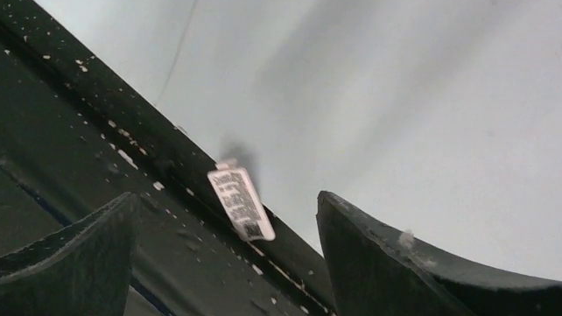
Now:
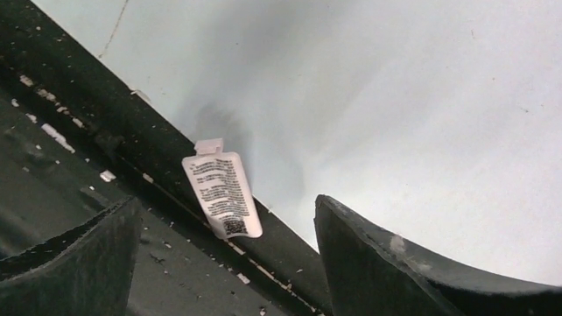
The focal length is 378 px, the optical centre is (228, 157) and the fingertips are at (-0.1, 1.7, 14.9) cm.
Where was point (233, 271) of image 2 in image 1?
[248, 263]
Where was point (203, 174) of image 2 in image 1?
[223, 185]
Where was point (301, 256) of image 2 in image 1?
[310, 260]
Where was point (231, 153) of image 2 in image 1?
[241, 168]
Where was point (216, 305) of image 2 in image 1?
[237, 291]
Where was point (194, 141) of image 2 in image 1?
[217, 161]
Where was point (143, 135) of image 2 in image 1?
[186, 160]
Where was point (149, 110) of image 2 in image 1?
[188, 141]
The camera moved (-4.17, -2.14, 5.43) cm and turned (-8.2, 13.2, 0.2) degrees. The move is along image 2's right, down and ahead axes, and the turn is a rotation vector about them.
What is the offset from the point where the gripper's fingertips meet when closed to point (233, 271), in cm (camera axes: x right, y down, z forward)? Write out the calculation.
In image 1: (248, 263)
Lens distortion: small
With the camera's turn undone = (248, 263) rotated by (8.2, -13.2, -0.2) degrees = (161, 207)
Disparity in x = 161 - 233 = -72 px
Pixels from centre = 161 - 228 = -67 px
Depth = (focal length * move right - pixels from centre * move ahead) / disparity = (378 * (-4.17) - (-67) * 5.43) / (-72) = (-1576.26 - (-363.81)) / (-72) = -1212.45 / (-72) = 16.8 cm
Right of the camera = (x - centre x) * depth / focal length = (233 - 228) * 16.8 / 378 = 0.2 cm
Down from the camera = (y - centre y) * depth / focal length = (271 - 157) * 16.8 / 378 = 5.1 cm
Offset = (right, down, depth) - fingertips = (0.2, 5.1, 16.8) - (-0.1, 1.7, 14.9) = (0.3, 3.4, 1.9) cm
If I closed now, would that point be between the fingertips? no
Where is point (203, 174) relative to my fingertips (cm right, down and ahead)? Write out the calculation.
In image 1: (223, 185)
Lens distortion: small
With the camera's turn undone = (223, 185) rotated by (8.2, -13.2, -0.2) degrees = (134, 131)
Disparity in x = 134 - 203 = -69 px
Pixels from centre = 134 - 228 = -94 px
Depth = (focal length * move right - pixels from centre * move ahead) / disparity = (378 * (-4.17) - (-94) * 5.43) / (-69) = (-1576.26 - (-510.42)) / (-69) = -1065.84 / (-69) = 15.4 cm
Right of the camera = (x - centre x) * depth / focal length = (203 - 228) * 15.4 / 378 = -1.0 cm
Down from the camera = (y - centre y) * depth / focal length = (174 - 157) * 15.4 / 378 = 0.7 cm
Offset = (right, down, depth) - fingertips = (-1.0, 0.7, 15.4) - (-0.1, 1.7, 14.9) = (-0.9, -1.0, 0.5) cm
If I closed now, would that point be between the fingertips? maybe
